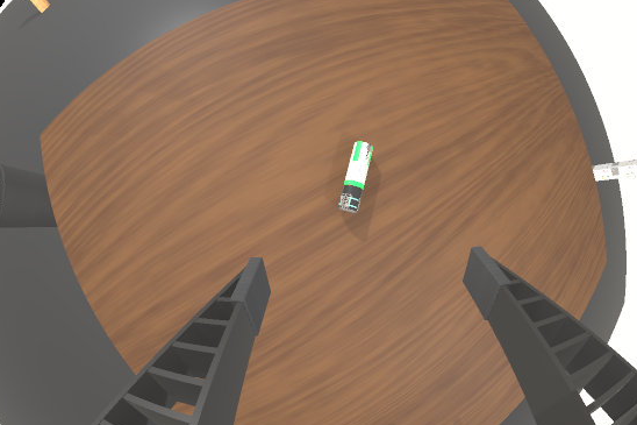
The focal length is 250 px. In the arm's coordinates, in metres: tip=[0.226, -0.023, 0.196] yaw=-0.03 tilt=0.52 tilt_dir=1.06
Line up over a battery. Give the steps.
Battery: pixel (356, 177)
Going straight down, the gripper lands at: (314, 244)
Error right in the picture ~ 0.037 m
Error up in the picture ~ 0.059 m
Picture right, in the arm's axes = (cos(yaw), sin(yaw)) = (cos(-0.03), sin(-0.03)) = (1.000, -0.030)
Picture up, in the arm's axes = (-sin(yaw), cos(yaw)) = (0.030, 1.000)
Move = error right * picture right + error up * picture up = 0.037 * (1.000, -0.030) + 0.059 * (0.030, 1.000) = (0.039, 0.058) m
New position = tip + move = (0.226, -0.023) + (0.039, 0.058) = (0.265, 0.035) m
Length of the move = sqrt(0.039**2 + 0.058**2) = 0.070 m
Lined up before moving (within 0.02 m)? 0.070 >= 0.02, so no
